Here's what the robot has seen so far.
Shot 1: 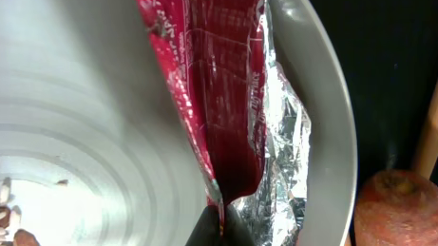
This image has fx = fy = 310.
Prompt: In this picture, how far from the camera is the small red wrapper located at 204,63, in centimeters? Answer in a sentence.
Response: The depth is 7.3 centimeters.

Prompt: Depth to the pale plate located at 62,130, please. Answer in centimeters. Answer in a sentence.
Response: That's 8.2 centimeters.

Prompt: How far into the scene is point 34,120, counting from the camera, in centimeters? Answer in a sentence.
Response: The depth is 7.9 centimeters.

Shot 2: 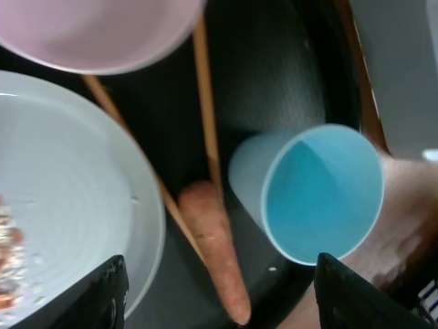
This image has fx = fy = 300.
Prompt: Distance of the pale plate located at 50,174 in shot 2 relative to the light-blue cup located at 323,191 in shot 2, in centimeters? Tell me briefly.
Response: Somewhere around 18.0 centimeters.

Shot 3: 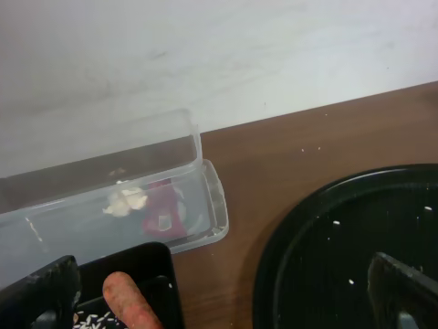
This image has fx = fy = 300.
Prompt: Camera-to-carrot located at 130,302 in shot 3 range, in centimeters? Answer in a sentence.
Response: It's about 26.3 centimeters away.

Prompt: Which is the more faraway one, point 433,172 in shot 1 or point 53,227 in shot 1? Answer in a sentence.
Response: I'd go with point 433,172 in shot 1.

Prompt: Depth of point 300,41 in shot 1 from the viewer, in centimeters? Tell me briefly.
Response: Estimated at 7.3 centimeters.

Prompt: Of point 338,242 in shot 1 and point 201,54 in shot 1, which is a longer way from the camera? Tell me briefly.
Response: Probably point 338,242 in shot 1.

